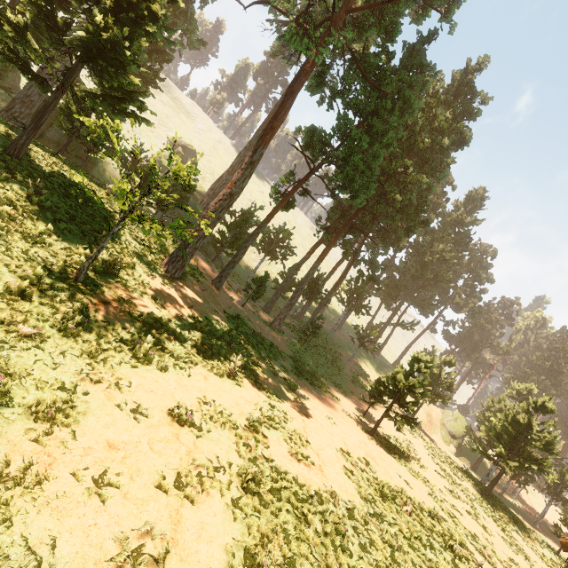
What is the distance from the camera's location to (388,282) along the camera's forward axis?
45531 mm

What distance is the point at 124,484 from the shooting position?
15.1ft

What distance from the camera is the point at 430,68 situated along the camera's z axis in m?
20.7

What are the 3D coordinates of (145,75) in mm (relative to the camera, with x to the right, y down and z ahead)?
(-14548, -21939, 29938)

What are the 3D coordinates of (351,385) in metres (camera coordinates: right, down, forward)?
(6.80, 10.18, 28.44)

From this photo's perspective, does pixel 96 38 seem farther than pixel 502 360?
No

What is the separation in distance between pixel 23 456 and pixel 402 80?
27216 millimetres

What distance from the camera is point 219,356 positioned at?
40.0 ft

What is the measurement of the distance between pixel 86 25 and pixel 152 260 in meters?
9.37

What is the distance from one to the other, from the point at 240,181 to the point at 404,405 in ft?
52.9

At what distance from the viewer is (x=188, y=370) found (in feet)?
31.7

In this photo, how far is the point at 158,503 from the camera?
462cm

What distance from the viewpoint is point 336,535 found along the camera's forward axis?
6.28 meters

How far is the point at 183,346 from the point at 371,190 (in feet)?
55.5

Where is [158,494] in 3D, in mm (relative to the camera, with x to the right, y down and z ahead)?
(-2107, 3537, 4766)

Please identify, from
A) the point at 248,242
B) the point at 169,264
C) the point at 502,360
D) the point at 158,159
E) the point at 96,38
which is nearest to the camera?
the point at 96,38

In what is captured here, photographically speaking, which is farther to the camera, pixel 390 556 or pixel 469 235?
pixel 469 235

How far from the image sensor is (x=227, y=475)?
6062 mm

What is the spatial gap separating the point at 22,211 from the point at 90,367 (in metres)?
6.92

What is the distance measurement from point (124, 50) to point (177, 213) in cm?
2096

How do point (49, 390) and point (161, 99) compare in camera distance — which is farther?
point (161, 99)

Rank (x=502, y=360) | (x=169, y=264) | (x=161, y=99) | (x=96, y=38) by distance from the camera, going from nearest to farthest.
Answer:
(x=96, y=38), (x=169, y=264), (x=161, y=99), (x=502, y=360)

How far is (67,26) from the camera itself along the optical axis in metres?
10.9
